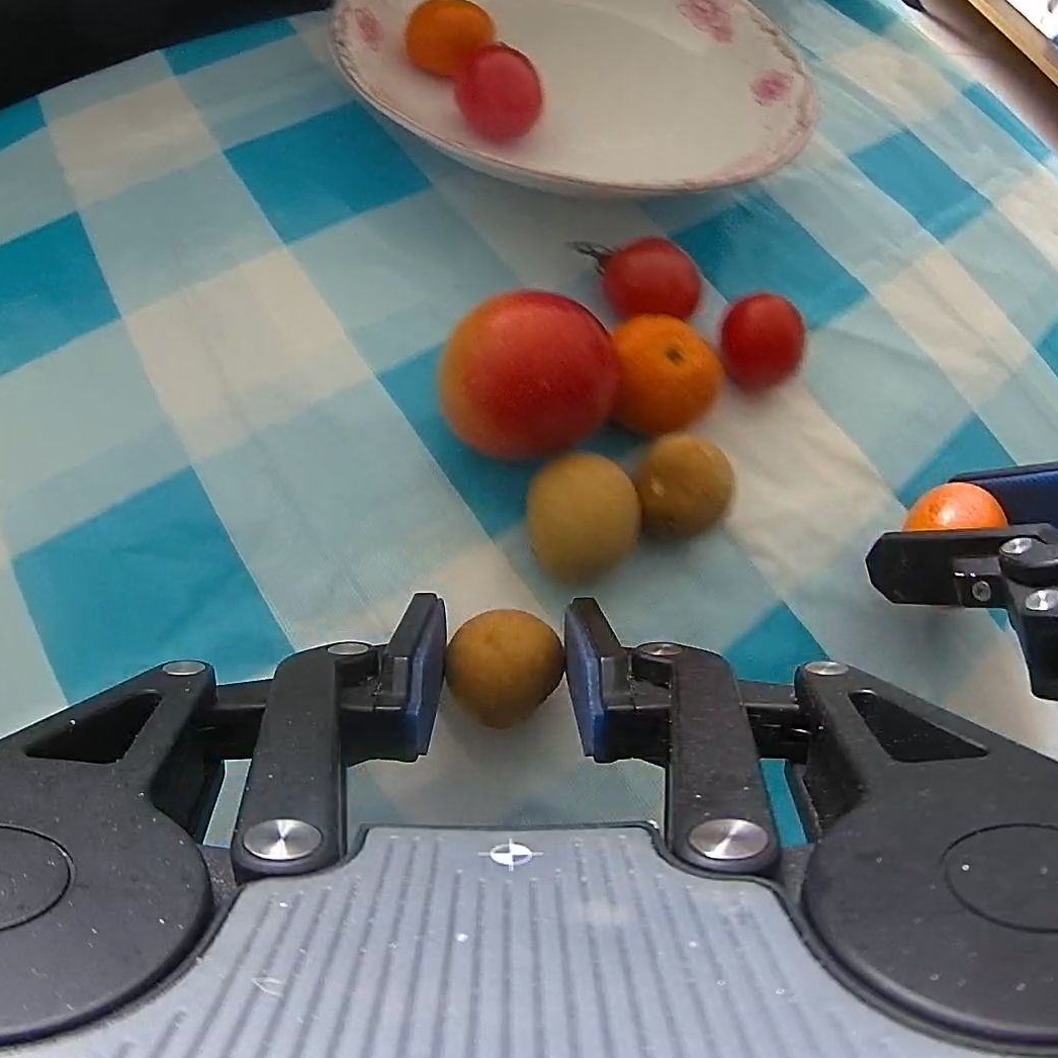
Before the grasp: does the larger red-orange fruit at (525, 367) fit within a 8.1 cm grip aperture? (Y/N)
Y
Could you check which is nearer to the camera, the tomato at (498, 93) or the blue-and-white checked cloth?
Pretty sure it's the blue-and-white checked cloth.
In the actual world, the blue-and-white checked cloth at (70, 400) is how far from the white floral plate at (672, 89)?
24 cm or so.
